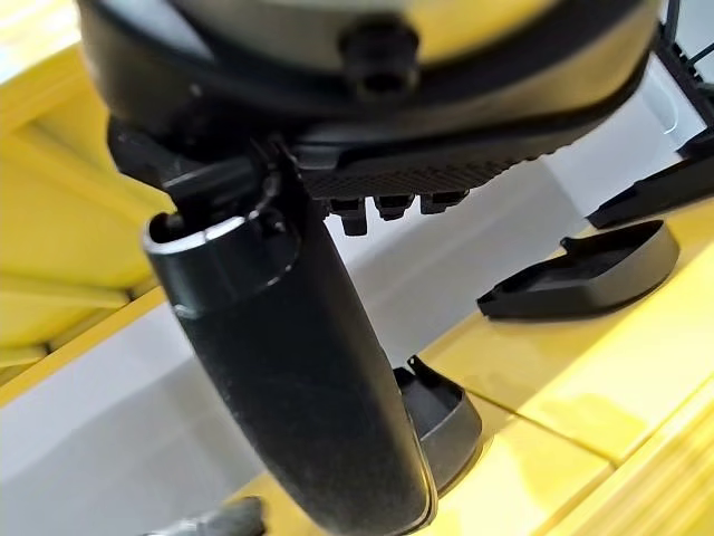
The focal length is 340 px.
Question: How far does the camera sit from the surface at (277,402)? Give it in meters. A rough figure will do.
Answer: 0.06

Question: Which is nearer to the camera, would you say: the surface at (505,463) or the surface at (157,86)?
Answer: surface at (157,86)

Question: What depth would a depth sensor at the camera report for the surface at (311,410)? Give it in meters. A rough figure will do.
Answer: 0.07

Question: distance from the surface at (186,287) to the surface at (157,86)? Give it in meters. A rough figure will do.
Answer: 0.03

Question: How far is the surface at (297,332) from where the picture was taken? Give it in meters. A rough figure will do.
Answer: 0.06

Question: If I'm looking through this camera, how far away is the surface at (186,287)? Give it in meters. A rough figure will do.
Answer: 0.06

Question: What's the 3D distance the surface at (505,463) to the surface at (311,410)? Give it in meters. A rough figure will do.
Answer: 0.23

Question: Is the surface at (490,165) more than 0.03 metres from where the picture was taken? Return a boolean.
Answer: True

